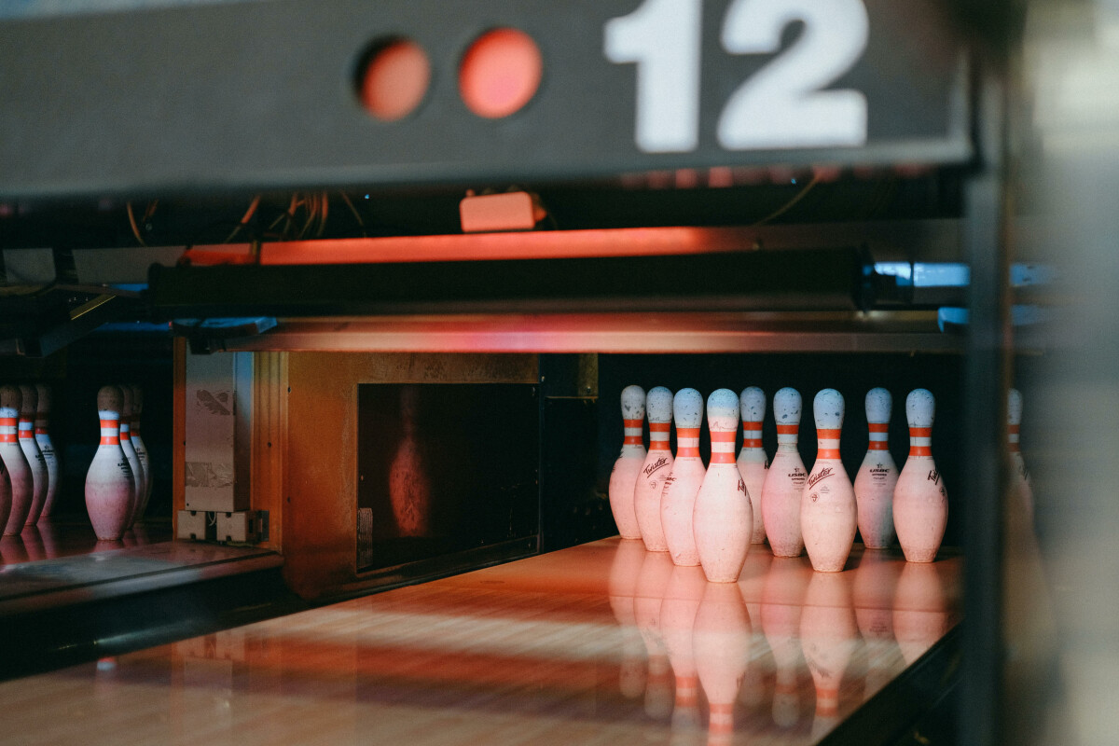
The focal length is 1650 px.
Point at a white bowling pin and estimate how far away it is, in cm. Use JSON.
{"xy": [723, 498], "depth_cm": 324.8}
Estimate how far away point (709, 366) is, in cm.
401.7
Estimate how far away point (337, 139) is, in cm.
173.2
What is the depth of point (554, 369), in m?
4.500
